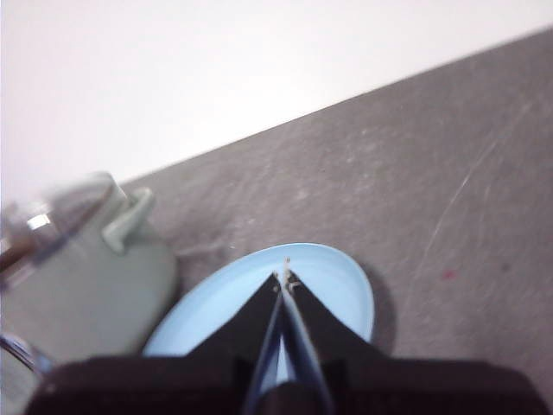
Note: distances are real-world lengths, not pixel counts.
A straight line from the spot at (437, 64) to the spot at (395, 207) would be 0.43 metres long.
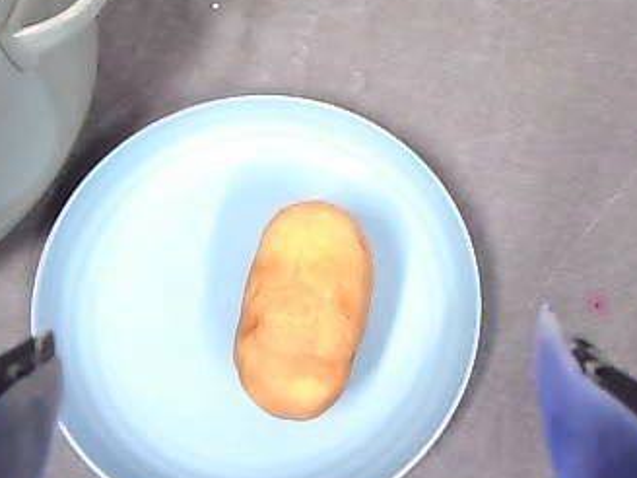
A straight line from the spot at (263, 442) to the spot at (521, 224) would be 0.16 metres long.
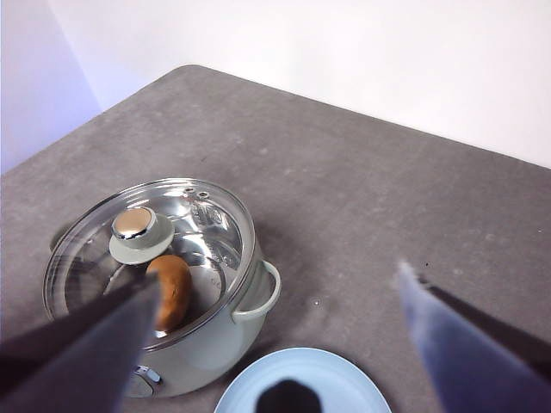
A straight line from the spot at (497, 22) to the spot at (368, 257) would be 0.39 metres long.
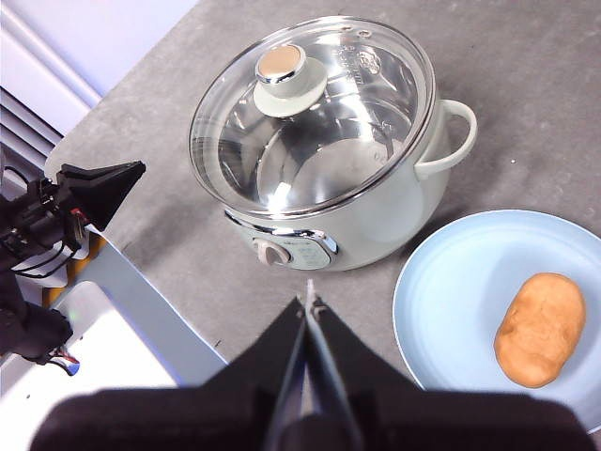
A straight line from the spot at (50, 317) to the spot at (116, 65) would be 1.06 metres long.
